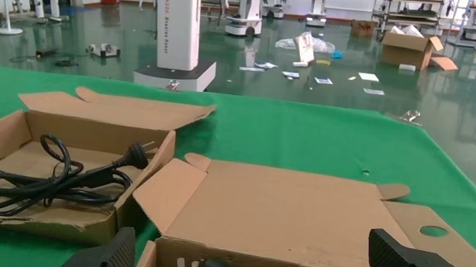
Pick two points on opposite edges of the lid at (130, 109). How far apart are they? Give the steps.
Actual span ≈ 31.4 cm
Edge pixels: (20, 95), (198, 119)
Apparent span = √((198 − 20)² + (119 − 95)²) = 180 px
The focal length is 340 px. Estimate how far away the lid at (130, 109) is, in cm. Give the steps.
Distance from the camera = focal length × actual span / apparent span = 340 × 31.4 / 180 = 59.3 cm
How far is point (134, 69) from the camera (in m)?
3.67
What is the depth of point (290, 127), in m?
0.64
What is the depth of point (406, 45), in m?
4.24
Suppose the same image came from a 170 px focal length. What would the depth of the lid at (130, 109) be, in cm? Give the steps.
Distance from the camera = focal length × actual span / apparent span = 170 × 31.4 / 180 = 29.7 cm
